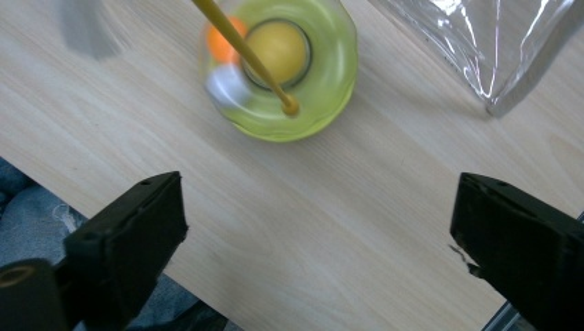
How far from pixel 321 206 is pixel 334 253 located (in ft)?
0.121

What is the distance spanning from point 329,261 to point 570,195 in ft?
0.615

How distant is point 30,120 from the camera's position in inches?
8.31

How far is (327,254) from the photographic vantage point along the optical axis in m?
0.222

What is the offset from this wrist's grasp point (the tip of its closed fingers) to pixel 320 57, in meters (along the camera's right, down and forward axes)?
(0.007, -0.066, 0.051)

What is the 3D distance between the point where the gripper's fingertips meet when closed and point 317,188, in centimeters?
10.6

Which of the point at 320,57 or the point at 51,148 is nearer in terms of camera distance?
the point at 320,57

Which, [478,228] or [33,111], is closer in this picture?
[478,228]

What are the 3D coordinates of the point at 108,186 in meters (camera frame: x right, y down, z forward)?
(-0.133, 0.016, 0.216)

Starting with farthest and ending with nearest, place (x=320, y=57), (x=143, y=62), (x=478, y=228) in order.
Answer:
(x=143, y=62), (x=320, y=57), (x=478, y=228)

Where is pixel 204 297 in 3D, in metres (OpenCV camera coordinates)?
(-0.066, 0.100, 0.225)

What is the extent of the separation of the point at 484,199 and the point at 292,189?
0.150 meters

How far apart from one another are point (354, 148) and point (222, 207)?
0.105m

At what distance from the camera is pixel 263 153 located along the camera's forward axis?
0.215m

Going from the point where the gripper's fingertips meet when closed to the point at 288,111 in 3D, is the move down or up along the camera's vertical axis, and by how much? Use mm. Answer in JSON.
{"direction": "up", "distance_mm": 36}

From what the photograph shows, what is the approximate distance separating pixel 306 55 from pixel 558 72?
0.191 m

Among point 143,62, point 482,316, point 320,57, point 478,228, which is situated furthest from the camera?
point 482,316

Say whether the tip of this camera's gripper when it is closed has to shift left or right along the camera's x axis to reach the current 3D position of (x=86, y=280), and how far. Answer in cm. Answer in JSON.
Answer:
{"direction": "left", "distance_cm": 5.0}

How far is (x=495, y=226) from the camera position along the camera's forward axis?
73 mm

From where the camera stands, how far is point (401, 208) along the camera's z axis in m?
0.220

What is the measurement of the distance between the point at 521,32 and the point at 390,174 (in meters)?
0.135

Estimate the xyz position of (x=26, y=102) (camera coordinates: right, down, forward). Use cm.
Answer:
(-18.7, -4.4, 21.0)

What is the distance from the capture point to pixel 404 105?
0.214m

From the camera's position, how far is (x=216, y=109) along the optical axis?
0.212m

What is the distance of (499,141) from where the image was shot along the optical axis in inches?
8.58

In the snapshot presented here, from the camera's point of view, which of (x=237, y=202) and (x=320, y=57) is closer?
(x=320, y=57)

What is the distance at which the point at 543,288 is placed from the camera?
0.200 ft
